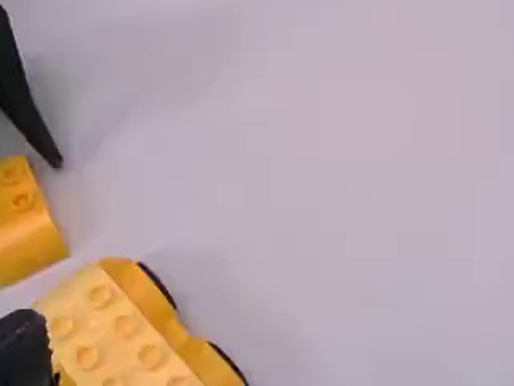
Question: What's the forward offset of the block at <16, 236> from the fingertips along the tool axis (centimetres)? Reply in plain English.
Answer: Around 14.9 centimetres forward.

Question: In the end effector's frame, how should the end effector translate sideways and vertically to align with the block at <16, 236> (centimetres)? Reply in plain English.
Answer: You'd move 14.5 centimetres left and 9.4 centimetres down.

